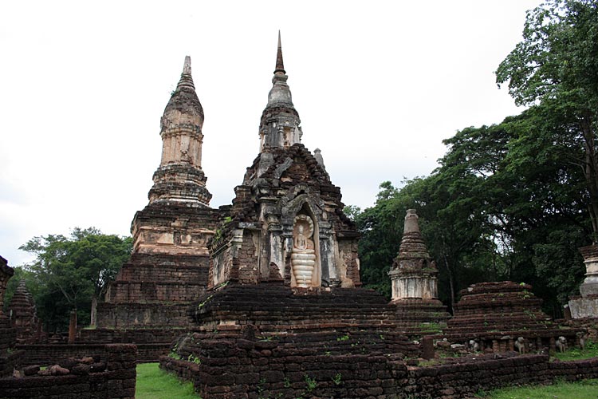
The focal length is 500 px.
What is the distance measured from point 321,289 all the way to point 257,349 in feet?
19.4

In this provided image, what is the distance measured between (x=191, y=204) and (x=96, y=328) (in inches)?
340

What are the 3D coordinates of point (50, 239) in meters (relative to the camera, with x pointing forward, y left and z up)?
(50.94, 25.50, -4.05)

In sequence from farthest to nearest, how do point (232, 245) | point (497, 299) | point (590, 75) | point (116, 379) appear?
1. point (497, 299)
2. point (232, 245)
3. point (590, 75)
4. point (116, 379)

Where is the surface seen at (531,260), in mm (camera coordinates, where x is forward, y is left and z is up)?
(31000, -14521, -3811)

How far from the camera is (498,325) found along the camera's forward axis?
17.7 metres

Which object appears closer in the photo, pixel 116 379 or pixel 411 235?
pixel 116 379

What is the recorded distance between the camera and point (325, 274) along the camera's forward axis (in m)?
14.4

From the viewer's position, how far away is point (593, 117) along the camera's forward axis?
23.5 metres

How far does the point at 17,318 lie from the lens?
1149 inches

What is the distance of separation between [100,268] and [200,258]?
24.1 m

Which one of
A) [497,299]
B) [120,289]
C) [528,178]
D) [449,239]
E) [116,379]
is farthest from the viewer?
[449,239]

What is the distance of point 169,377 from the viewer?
1298 cm

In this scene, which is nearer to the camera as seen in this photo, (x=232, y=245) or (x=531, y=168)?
(x=232, y=245)

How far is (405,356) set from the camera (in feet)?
40.8

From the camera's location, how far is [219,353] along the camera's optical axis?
8000 millimetres

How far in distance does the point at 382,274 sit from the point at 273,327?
29442mm

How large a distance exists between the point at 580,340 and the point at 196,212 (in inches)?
768

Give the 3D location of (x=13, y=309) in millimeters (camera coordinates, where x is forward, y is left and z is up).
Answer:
(29781, 17109, -6580)

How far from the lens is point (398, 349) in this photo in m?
12.6

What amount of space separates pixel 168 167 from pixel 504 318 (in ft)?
65.3

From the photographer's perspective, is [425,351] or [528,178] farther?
[528,178]

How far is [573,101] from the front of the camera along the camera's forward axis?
2219 cm
